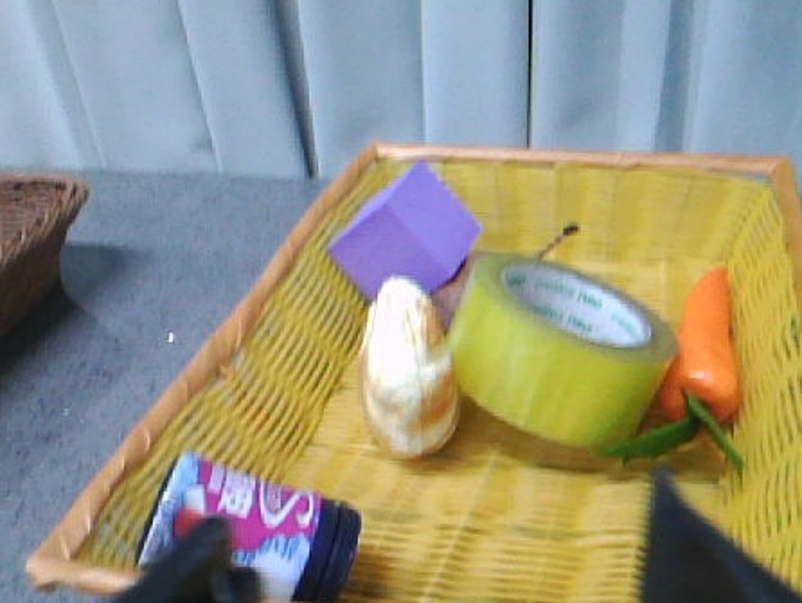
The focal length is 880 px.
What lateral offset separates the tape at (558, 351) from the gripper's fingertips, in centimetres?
It comes to 5.6 cm to the right.
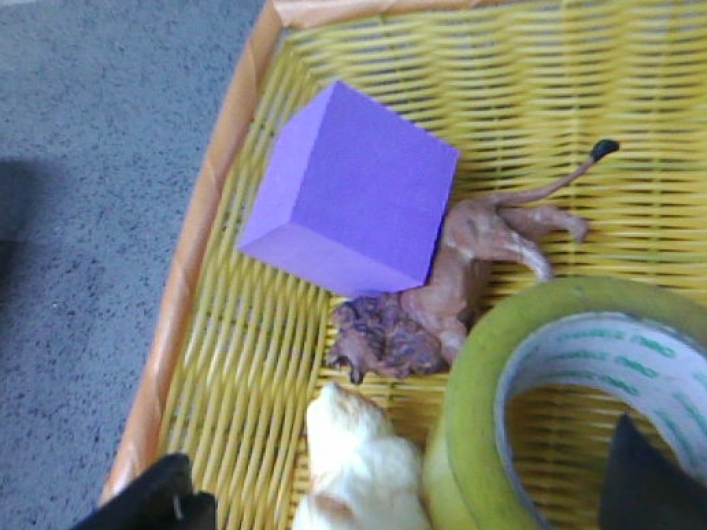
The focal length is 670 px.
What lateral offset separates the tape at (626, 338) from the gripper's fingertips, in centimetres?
It comes to 7.3 cm to the right.
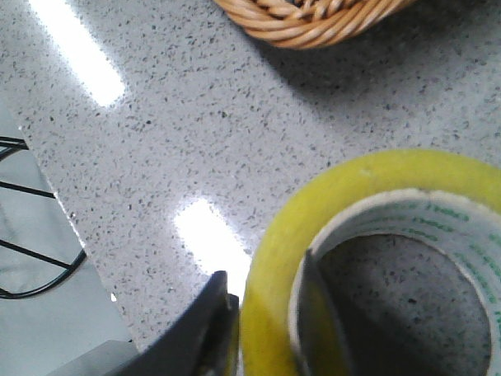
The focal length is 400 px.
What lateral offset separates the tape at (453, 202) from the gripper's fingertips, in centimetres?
It comes to 5.4 cm to the right.
